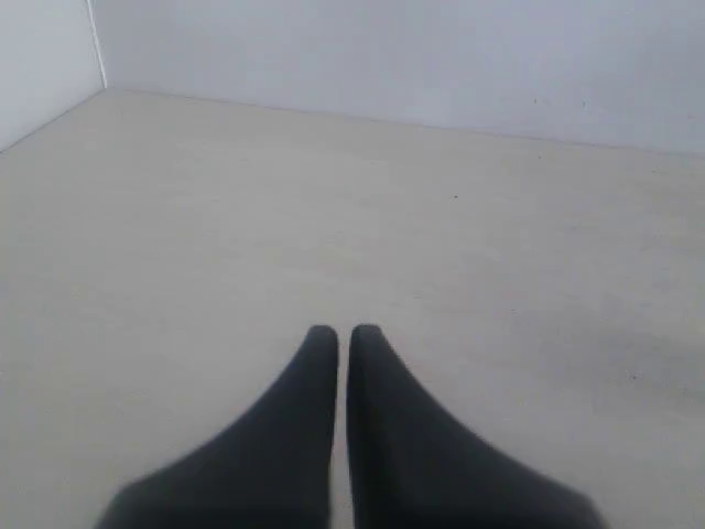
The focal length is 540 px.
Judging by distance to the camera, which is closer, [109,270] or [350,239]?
[109,270]

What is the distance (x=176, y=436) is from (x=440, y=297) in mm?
205

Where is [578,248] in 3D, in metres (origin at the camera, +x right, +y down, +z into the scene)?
(0.196, 0.007, 0.467)

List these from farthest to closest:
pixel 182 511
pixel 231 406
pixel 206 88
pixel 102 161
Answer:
pixel 206 88 > pixel 102 161 > pixel 231 406 > pixel 182 511

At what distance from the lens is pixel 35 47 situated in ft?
1.916

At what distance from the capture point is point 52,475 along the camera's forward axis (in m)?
0.279

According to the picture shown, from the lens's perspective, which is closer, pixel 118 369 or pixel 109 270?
pixel 118 369

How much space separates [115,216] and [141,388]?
0.671 ft

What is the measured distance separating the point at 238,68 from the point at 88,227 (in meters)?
0.304

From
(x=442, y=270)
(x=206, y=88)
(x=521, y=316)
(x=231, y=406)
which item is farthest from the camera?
(x=206, y=88)

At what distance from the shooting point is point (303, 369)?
3.64 inches

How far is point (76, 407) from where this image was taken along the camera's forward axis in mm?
314

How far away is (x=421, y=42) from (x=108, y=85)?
0.413 metres

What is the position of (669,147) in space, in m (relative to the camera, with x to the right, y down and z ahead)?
(0.371, -0.108, 0.638)

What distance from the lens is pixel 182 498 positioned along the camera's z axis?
0.053 meters

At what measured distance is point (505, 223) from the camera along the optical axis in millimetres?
497

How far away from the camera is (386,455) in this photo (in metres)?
0.066

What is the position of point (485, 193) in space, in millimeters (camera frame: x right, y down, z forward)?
(135, -47, 543)

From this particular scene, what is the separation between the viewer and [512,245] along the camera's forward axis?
0.467 metres

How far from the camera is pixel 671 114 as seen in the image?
2.022 feet

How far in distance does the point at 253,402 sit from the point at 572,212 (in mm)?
355

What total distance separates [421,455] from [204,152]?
56.4cm
